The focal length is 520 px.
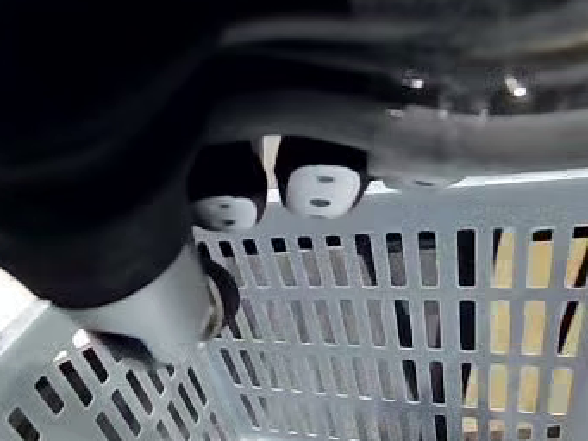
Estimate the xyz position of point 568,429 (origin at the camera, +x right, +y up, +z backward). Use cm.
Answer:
(14.5, -11.2, -30.0)

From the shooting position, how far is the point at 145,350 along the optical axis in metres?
0.096

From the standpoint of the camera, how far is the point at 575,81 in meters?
0.068

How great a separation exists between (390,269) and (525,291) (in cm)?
6.1

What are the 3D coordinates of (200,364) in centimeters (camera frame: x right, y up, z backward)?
(-6.1, -9.4, -33.4)

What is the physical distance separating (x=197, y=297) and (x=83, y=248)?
0.030 m

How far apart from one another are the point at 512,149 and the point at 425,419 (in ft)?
0.940

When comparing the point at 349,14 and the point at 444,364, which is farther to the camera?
the point at 444,364

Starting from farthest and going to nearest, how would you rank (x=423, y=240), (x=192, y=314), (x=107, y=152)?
(x=423, y=240) > (x=192, y=314) > (x=107, y=152)

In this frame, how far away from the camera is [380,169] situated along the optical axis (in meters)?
0.082

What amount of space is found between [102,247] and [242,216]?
0.035 meters

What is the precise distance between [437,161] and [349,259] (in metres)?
0.197

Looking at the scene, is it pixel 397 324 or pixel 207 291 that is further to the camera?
pixel 397 324

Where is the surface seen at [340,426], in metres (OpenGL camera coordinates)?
(0.030, -0.136, -0.348)

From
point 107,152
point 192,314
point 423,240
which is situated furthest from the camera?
point 423,240

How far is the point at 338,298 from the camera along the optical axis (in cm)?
29.0

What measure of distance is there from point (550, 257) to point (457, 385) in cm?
9.3

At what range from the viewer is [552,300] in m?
0.261

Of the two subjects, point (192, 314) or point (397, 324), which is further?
point (397, 324)

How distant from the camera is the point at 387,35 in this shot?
67 mm

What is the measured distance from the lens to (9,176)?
58 mm

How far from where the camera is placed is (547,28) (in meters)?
0.066

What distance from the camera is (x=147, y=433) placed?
28.4 cm
